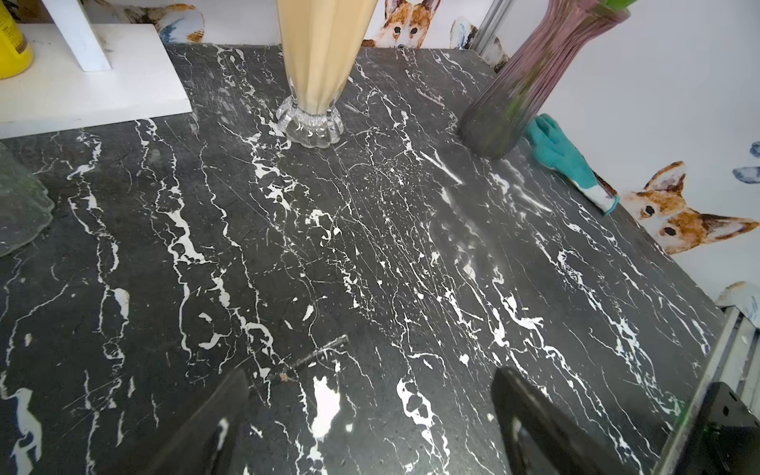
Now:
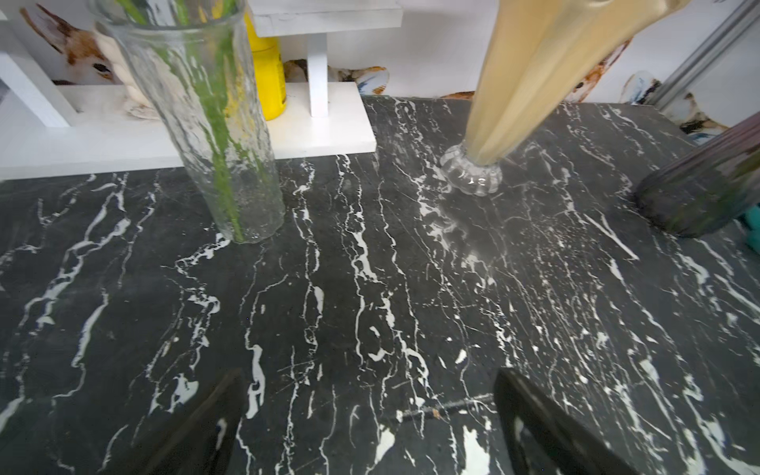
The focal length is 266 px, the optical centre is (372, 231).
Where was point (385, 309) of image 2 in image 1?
[217, 289]
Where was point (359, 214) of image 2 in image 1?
[174, 189]
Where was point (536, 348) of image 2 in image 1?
[380, 282]
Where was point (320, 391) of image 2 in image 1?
[132, 409]
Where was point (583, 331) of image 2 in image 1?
[420, 255]
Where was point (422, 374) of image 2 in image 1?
[266, 344]
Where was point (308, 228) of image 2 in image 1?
[97, 220]
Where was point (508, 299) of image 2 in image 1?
[353, 244]
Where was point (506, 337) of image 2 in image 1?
[352, 280]
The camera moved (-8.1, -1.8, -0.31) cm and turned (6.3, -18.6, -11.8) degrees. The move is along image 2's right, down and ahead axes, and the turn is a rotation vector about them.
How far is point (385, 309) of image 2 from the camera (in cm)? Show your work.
Same point in image 1: (217, 289)
Lens distortion: small
With the camera's turn undone = (217, 289) rotated by (-6.3, 18.6, 11.8) degrees = (305, 290)
Parallax in x = 305 - 385 = -80 px
Pixels from centre = 305 - 372 = -67 px
Depth = (focal length * move right - pixels from centre * move ahead) / parallax = (266 * (-8.1) - (-67) * (-0.31)) / (-80) = (-2154.6 - 20.77) / (-80) = -2175.37 / (-80) = 27.2 cm
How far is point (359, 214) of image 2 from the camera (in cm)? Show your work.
Same point in image 1: (174, 189)
Lens distortion: small
With the camera's turn undone = (174, 189) rotated by (-6.3, 18.6, 11.8) degrees = (294, 198)
Parallax in x = 294 - 359 = -65 px
Pixels from centre = 294 - 372 = -78 px
Depth = (focal length * move right - pixels from centre * move ahead) / parallax = (266 * (-8.1) - (-78) * (-0.31)) / (-65) = (-2154.6 - 24.18) / (-65) = -2178.78 / (-65) = 33.5 cm
